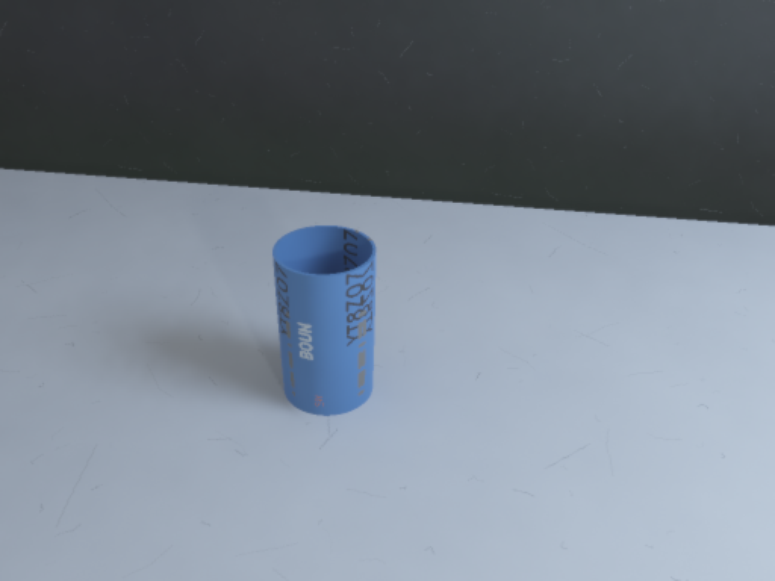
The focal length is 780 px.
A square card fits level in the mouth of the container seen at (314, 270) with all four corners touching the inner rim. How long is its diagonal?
36 mm
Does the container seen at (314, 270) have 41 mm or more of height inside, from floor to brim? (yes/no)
yes
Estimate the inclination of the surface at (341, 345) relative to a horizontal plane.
89°
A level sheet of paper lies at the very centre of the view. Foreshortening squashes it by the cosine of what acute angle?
57°
